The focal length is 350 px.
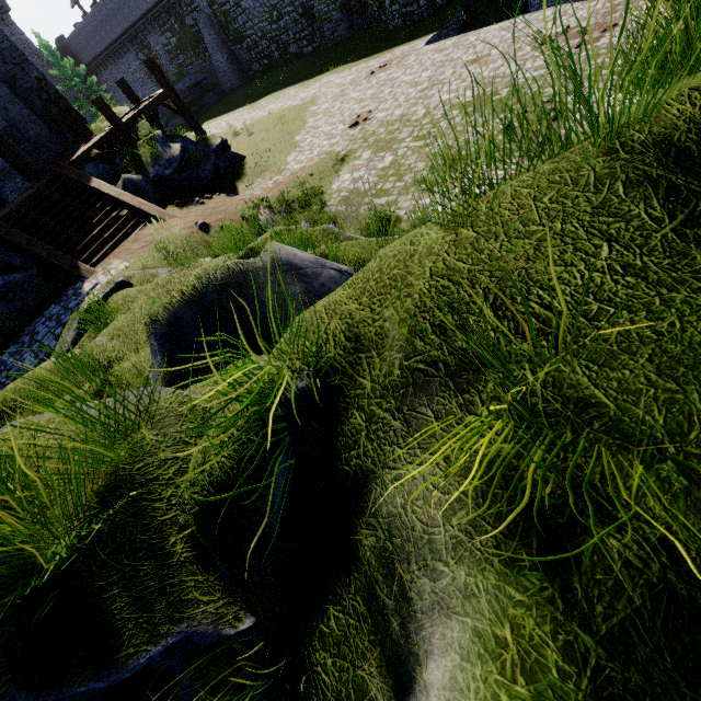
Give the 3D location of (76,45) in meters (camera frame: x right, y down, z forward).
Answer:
(-31.70, -35.25, 40.50)

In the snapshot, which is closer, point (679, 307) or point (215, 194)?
point (679, 307)

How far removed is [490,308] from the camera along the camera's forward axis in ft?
5.08

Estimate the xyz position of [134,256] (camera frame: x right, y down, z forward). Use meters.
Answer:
(-6.52, -2.82, 10.56)

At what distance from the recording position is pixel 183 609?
1833mm

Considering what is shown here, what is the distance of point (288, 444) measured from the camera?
1.92 m

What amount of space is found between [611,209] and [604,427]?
0.95 meters

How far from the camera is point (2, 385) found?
28.6 ft

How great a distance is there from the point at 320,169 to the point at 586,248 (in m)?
13.6

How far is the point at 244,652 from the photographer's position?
2051 millimetres

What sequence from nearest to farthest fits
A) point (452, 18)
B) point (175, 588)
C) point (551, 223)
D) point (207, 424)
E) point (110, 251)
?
point (551, 223)
point (175, 588)
point (207, 424)
point (110, 251)
point (452, 18)

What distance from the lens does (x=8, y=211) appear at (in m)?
12.0

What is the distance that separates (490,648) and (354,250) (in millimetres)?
5194

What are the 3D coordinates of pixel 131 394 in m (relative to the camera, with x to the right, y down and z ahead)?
(-1.68, 0.34, 2.70)

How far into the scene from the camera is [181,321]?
3.98 m

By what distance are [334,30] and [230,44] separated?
12.8 m

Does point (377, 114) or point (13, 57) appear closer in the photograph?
point (377, 114)

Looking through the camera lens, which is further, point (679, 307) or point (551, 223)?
point (551, 223)

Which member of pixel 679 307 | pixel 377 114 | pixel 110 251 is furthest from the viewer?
pixel 377 114

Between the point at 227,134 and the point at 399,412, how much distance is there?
27270 mm

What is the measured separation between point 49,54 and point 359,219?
145 feet

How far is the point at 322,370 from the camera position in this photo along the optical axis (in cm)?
187

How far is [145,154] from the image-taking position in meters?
13.6
